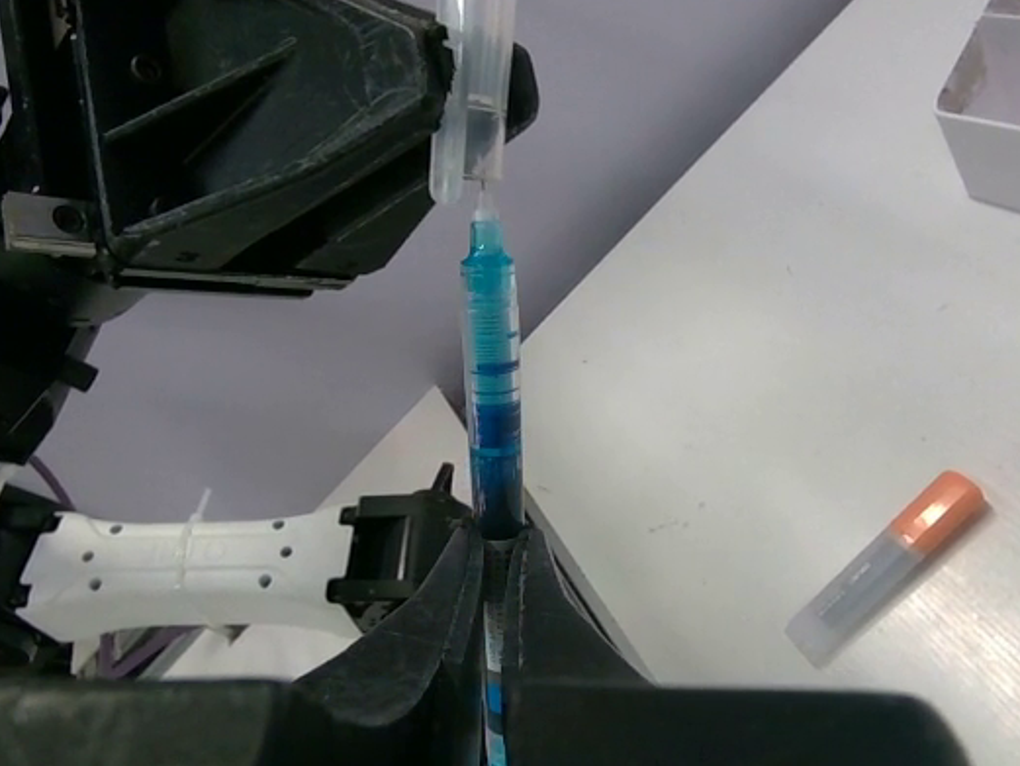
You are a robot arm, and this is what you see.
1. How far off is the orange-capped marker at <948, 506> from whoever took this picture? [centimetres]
36.8 centimetres
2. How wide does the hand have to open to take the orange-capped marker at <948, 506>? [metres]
0.022 metres
